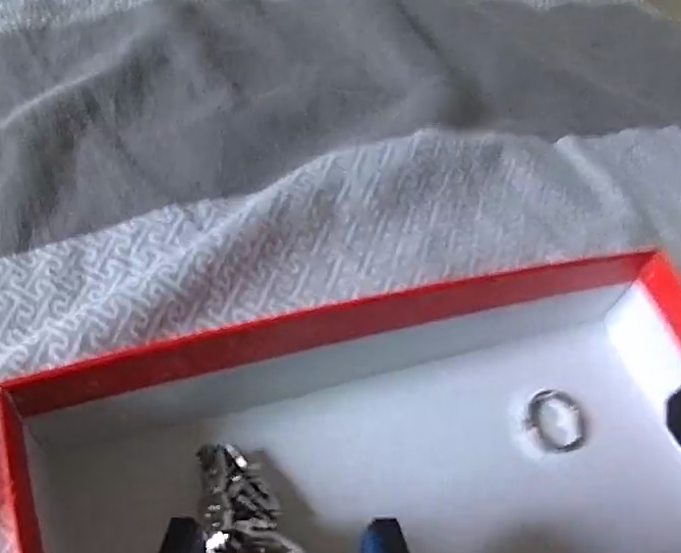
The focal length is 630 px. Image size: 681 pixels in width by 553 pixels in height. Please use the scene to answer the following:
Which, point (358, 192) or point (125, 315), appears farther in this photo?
point (358, 192)

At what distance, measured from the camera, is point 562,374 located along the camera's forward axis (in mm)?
201

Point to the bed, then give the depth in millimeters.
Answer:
(91, 95), 236 millimeters

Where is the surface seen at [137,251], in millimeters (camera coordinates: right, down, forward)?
(-64, -9, 191)

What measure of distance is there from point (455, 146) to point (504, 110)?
0.250ft

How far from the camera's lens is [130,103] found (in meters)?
0.238

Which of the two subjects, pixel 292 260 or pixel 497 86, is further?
pixel 497 86

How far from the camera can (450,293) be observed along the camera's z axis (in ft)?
0.539

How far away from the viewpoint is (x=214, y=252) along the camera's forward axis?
0.187 metres

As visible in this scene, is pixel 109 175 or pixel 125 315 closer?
pixel 125 315

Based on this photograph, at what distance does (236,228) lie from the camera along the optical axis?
0.194m

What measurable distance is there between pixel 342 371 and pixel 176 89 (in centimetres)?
14.8

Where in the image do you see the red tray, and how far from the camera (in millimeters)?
(192, 354), 139 millimeters

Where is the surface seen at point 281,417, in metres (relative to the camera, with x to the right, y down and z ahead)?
(-0.016, 0.038, 0.167)

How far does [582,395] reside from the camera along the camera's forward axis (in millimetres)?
198

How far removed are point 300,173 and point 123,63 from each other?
0.352 feet

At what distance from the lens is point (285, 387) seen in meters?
0.166

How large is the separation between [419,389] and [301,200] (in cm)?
7.3

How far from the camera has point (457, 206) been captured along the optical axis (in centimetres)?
23.3
